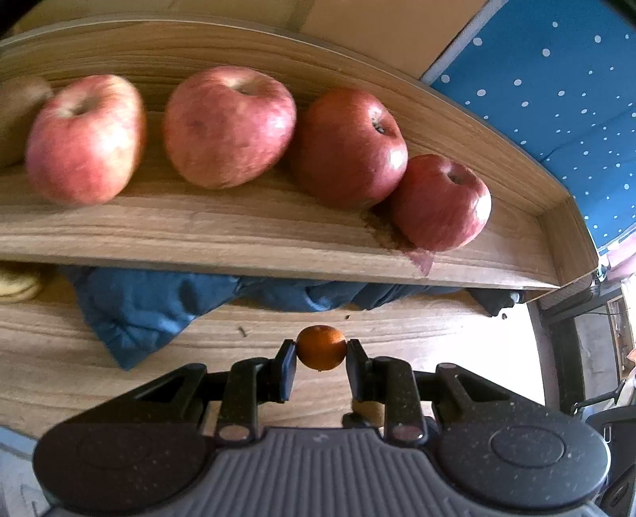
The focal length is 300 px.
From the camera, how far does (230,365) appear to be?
182 millimetres

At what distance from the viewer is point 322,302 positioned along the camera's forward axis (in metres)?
0.217

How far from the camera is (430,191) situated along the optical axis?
157 millimetres

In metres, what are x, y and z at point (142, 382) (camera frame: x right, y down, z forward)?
(-0.113, 0.068, 0.153)

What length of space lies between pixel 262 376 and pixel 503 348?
12.67 inches

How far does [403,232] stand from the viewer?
183 millimetres

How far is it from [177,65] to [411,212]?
0.164 m

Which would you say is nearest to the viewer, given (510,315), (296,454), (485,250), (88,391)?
(296,454)

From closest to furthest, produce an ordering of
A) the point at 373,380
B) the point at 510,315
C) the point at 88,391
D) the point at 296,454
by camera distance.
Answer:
the point at 296,454
the point at 373,380
the point at 88,391
the point at 510,315

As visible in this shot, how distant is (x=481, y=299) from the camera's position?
30.5 centimetres

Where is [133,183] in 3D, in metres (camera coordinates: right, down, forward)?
(-0.100, -0.049, 0.128)

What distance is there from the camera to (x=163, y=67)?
117mm

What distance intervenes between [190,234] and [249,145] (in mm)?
54

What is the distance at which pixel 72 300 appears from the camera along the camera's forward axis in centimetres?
14.8

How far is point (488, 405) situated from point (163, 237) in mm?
148

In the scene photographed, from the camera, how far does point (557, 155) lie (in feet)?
0.758

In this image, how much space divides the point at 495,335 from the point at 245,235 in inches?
12.13

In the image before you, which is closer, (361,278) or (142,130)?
(142,130)

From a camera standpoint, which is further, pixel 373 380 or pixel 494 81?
pixel 494 81

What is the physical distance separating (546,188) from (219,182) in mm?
358

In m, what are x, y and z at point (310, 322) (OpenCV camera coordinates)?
(-0.008, 0.035, 0.218)

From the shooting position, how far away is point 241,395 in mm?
75

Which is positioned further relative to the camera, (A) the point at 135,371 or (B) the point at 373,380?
(A) the point at 135,371
